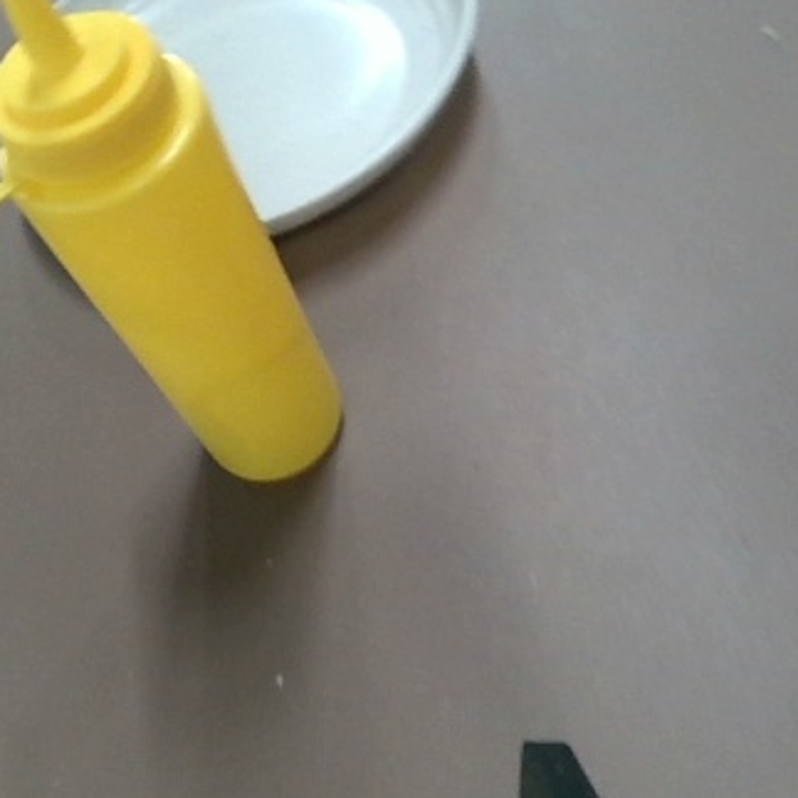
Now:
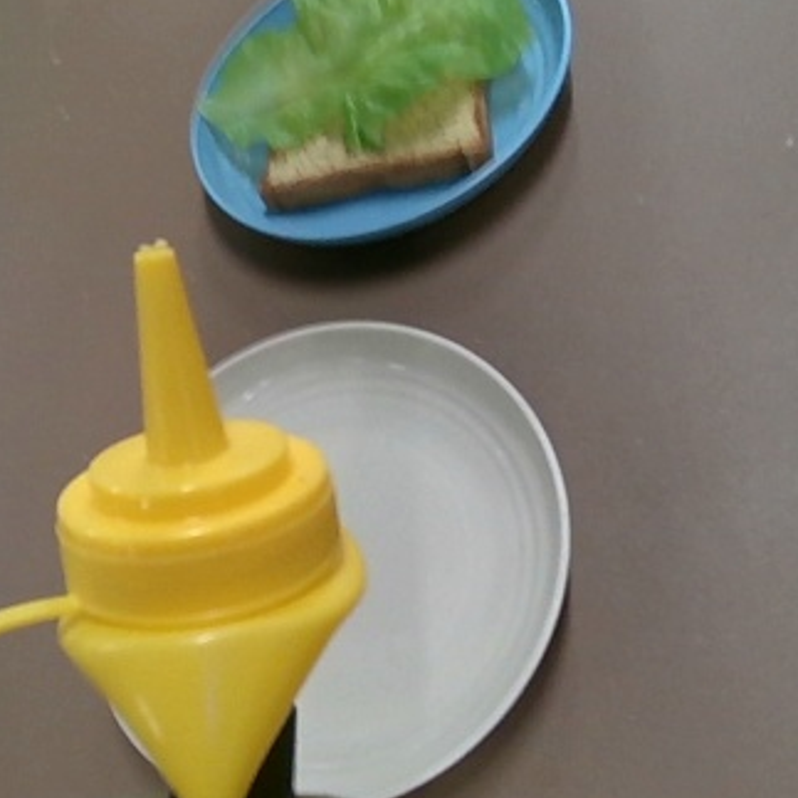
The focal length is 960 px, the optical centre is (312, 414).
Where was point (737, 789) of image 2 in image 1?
[650, 139]
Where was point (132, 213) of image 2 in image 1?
out of view
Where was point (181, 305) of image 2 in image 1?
moved
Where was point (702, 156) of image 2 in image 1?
out of view
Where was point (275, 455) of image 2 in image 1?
moved
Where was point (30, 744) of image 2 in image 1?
out of view
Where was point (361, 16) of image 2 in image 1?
out of view
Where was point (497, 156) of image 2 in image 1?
out of view
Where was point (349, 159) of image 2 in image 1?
out of view
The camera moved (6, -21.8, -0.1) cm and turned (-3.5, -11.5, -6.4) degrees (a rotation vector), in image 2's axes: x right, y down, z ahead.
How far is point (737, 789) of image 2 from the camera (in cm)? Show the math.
In image 1: (650, 139)
Lens distortion: small
Without the rotation = (650, 139) rotated by (3.5, 11.5, 6.4) degrees = (933, 98)
Disparity in y = 98 − 789 = -691 px
Pixels from centre = 98 − 414 = -316 px
Depth = (focal length × move down − pixels from centre × move ahead) / disparity = (960 × (-21.8) − (-316) × (-0.1)) / (-691) = (-20928 − 31.6) / (-691) = -20959.6 / (-691) = 30.3 cm
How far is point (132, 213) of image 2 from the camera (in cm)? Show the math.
In image 1: out of view, so can't triangulate
Depth ≈ 53.7 cm
